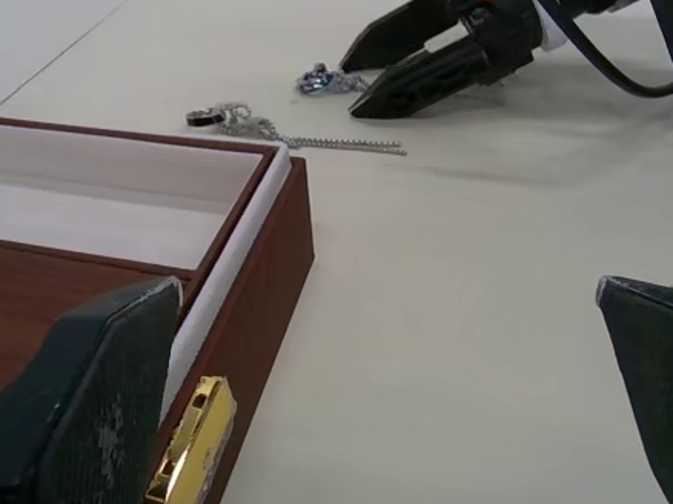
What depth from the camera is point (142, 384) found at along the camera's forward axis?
84 mm

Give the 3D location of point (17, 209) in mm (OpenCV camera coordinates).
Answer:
(-129, -17, 244)

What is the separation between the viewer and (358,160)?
0.29 meters

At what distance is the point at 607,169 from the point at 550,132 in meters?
0.04

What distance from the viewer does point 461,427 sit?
0.19 meters

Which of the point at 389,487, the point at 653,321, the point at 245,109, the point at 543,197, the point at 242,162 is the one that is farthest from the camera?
the point at 245,109

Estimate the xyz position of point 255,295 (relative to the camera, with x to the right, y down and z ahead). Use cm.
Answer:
(-2.5, 1.3, 18.7)

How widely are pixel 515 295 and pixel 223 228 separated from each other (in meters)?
0.11

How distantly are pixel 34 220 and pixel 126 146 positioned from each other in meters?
0.05

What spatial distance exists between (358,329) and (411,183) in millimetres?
87

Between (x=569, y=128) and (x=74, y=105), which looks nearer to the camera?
(x=569, y=128)

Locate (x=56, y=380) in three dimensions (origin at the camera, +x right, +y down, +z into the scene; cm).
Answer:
(-3.0, 1.4, 6.4)

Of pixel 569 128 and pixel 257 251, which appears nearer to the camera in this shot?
pixel 257 251

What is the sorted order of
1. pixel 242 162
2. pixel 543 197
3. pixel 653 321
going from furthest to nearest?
pixel 543 197
pixel 242 162
pixel 653 321

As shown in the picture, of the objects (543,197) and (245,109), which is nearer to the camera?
(543,197)

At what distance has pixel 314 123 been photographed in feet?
1.06

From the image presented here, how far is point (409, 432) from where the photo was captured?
0.617 feet

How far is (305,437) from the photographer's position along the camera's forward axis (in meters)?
0.19

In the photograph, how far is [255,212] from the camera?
188 mm

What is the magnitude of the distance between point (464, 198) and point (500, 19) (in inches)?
3.49

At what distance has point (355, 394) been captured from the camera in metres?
0.20

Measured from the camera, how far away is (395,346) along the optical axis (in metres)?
0.21

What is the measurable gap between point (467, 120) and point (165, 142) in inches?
6.42
